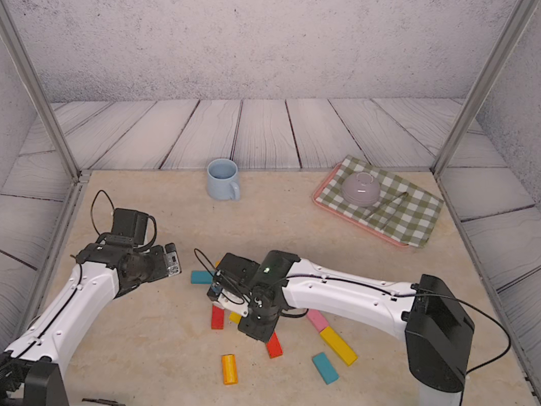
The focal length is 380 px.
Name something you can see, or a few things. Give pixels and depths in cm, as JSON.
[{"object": "metal serving tongs", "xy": [402, 196], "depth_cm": 115.8}, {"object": "teal block", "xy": [322, 363], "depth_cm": 84.8}, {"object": "green white checkered cloth", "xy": [404, 213], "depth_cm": 111.4}, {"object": "pink upside-down bowl", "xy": [360, 189], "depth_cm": 112.5}, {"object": "orange cylinder block", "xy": [229, 362], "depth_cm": 84.2}]
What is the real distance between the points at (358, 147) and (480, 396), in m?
0.716
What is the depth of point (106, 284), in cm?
56.3
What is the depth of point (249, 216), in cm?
112.9
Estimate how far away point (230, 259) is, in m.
0.677
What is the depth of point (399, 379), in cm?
83.1
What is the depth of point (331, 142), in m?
1.194
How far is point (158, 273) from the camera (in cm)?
77.4
